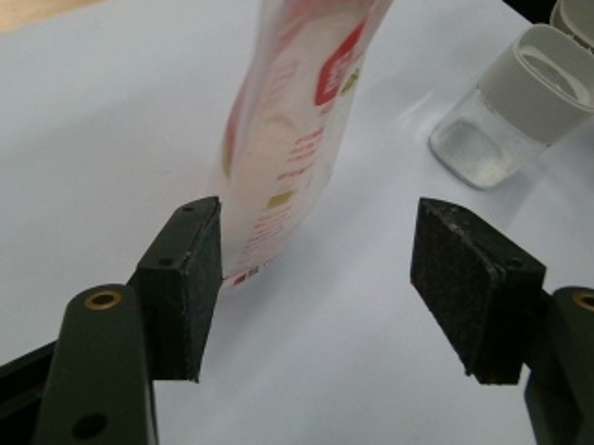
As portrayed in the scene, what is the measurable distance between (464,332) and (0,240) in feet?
0.79

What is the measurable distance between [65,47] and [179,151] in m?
0.12

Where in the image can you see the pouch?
[297,121]

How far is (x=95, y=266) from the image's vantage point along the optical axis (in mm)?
225

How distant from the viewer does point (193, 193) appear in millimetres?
266

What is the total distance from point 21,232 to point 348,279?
200mm

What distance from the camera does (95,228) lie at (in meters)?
0.23

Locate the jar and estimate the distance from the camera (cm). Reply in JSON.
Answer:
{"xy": [526, 102], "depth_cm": 27.8}

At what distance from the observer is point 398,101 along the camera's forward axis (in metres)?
0.38

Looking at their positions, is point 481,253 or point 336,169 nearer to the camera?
point 481,253

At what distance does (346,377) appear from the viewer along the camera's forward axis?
241 mm

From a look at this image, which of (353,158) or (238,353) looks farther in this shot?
(353,158)

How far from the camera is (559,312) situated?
67 mm

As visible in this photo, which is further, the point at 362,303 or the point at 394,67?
the point at 394,67

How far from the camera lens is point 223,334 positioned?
9.04 inches

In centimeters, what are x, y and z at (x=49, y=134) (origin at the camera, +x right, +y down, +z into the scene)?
(-16.1, -5.7, 25.3)

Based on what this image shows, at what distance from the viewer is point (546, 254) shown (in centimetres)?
34.2

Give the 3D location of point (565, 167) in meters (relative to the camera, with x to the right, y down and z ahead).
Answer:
(0.262, -0.054, 0.404)

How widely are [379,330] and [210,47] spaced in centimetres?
26.1
